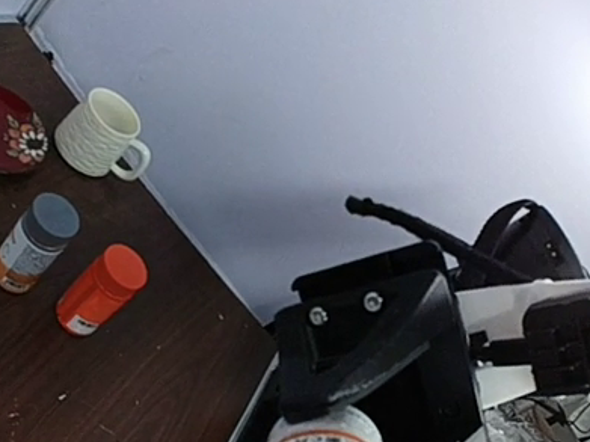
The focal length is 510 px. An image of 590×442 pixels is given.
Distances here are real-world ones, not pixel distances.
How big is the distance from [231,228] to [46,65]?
0.414m

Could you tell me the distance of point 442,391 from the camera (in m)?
0.173

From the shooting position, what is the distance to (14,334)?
44.5 cm

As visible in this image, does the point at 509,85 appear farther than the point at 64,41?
No

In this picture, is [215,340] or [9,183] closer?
[9,183]

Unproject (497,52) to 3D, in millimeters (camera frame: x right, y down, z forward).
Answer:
(277, -239, 644)

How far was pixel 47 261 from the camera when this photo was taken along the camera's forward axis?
0.452 meters

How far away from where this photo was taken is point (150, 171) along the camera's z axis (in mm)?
834

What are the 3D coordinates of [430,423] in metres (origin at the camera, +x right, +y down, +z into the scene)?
(0.051, 0.075, 0.174)

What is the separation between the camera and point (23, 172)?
1.890ft

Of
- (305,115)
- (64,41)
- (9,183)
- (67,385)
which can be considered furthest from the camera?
(64,41)

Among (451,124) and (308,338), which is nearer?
(308,338)

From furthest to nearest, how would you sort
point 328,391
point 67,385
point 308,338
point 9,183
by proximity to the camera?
1. point 9,183
2. point 67,385
3. point 308,338
4. point 328,391

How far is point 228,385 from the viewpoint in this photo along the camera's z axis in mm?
651

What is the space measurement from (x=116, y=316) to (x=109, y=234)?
0.406 ft

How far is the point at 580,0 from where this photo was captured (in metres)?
0.589

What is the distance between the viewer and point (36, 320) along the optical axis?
476 millimetres

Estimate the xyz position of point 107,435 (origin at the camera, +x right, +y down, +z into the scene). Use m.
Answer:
(-0.192, 0.213, 0.460)

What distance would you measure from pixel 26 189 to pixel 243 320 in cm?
37.6

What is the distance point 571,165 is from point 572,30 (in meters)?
0.194

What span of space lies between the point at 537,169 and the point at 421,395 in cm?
59.7

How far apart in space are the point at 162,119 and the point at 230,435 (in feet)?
1.635

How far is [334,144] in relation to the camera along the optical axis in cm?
74.3
